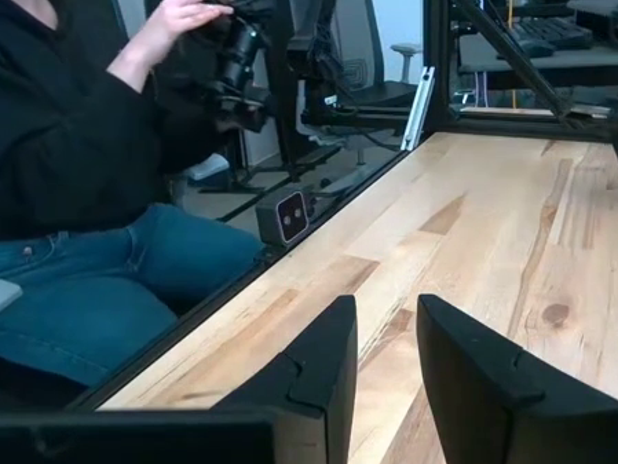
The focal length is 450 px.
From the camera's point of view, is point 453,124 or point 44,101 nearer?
point 44,101

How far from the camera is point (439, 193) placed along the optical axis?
0.56 metres

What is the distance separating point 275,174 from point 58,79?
2.68 meters

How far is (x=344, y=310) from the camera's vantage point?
0.10 meters

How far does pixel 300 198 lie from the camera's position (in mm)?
471

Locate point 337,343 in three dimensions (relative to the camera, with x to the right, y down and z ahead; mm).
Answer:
(5, 19, 78)

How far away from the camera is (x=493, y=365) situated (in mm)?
67

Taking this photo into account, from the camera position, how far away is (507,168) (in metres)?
0.61

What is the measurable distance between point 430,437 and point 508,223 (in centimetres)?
28.6

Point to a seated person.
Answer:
[52,165]

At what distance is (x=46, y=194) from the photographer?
559mm

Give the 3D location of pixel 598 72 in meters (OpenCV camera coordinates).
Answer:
(0.675, -0.374, 0.995)

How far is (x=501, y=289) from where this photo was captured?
36.5cm

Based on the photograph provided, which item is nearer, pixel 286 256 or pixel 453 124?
pixel 286 256

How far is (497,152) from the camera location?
0.67 meters

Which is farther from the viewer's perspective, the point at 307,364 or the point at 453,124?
the point at 453,124

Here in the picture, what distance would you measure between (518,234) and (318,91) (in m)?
0.60

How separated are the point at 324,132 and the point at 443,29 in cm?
30.7
